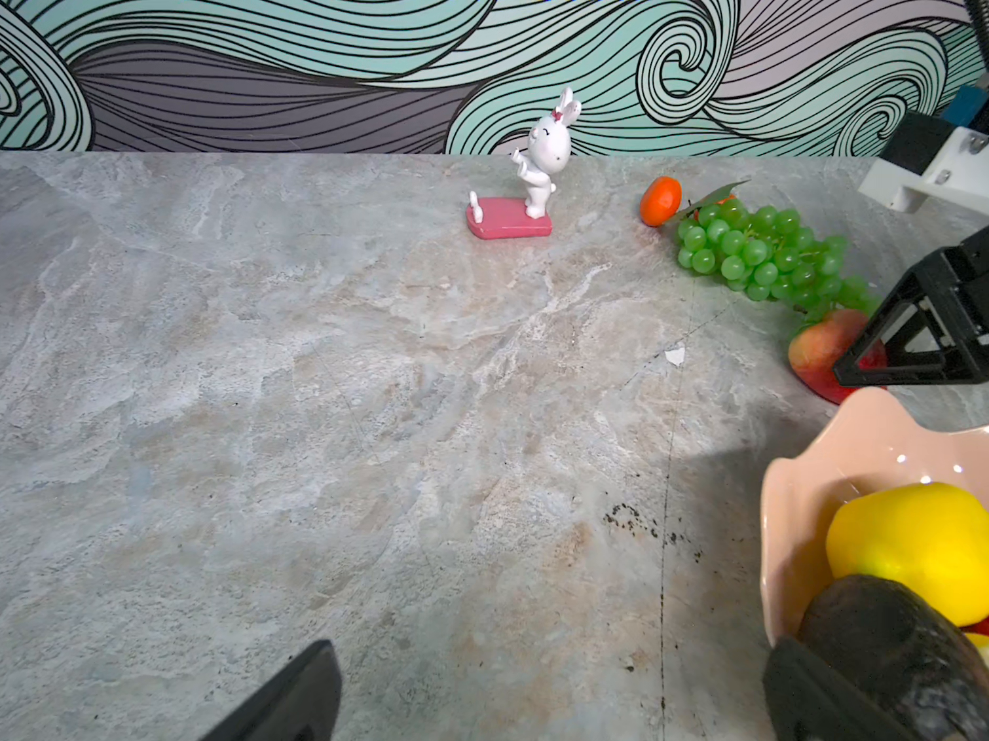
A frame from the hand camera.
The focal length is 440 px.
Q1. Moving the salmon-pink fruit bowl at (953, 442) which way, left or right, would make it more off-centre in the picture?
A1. right

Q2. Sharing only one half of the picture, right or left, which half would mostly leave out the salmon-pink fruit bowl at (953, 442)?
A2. left

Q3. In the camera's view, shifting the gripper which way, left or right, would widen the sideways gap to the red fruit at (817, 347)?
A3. left

